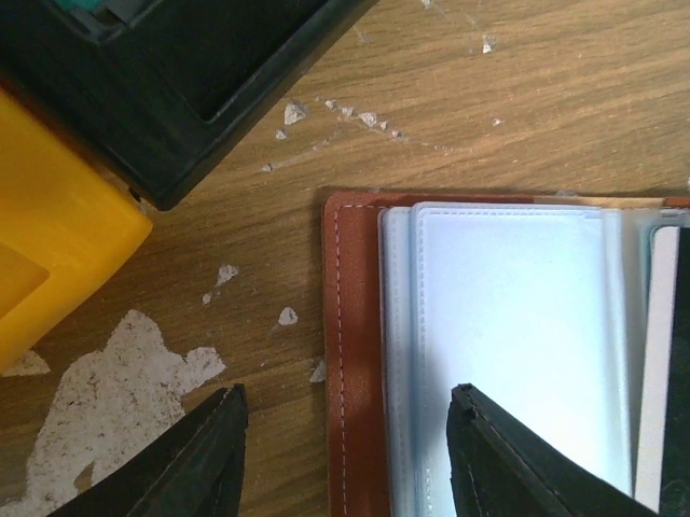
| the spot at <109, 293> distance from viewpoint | 9.6 centimetres |
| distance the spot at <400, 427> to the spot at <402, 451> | 0.6 centimetres |
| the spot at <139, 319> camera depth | 9.7 centimetres |
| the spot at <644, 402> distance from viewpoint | 11.4 centimetres |
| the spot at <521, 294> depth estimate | 10.6 centimetres |
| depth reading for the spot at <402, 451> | 9.9 centimetres |
